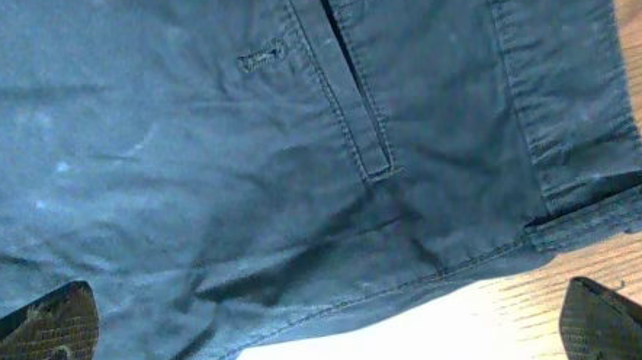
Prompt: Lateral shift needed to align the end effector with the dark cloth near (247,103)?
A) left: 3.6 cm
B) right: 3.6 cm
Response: A

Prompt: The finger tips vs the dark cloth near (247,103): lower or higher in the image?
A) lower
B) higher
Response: A

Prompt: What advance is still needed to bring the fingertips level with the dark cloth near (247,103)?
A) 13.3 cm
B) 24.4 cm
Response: A

